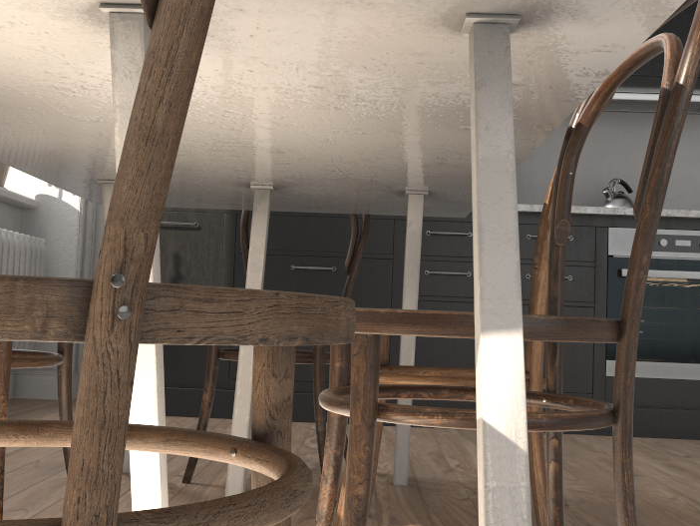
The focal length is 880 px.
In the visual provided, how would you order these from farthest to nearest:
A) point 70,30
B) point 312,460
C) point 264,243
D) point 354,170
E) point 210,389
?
point 312,460 > point 210,389 > point 264,243 > point 354,170 > point 70,30

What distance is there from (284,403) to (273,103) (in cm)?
70

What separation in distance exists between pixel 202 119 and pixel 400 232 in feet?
7.81

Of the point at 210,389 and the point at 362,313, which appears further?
the point at 210,389

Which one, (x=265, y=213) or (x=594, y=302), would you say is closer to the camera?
(x=265, y=213)

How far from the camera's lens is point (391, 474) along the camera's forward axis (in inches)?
99.7

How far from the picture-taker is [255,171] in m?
1.92

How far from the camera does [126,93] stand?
3.06ft

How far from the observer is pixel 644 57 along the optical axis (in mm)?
1247

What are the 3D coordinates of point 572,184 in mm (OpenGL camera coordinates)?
(346, 122, -1380)

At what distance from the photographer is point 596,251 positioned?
3.74 metres

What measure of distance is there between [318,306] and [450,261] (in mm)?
3277

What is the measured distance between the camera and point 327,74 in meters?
1.14

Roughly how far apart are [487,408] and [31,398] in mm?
3846

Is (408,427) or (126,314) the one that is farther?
(408,427)

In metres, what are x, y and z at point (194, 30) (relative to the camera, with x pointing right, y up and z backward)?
(-0.07, 0.10, -0.38)

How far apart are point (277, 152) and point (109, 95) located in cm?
46

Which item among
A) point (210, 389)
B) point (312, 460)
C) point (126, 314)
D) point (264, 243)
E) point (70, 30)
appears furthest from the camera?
point (312, 460)

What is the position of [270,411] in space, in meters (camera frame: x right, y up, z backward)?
(-0.06, -0.12, -0.69)

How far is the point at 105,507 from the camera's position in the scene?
15.1 inches

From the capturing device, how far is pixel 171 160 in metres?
0.39

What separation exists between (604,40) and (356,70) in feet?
1.01

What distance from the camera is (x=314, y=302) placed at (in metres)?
0.50
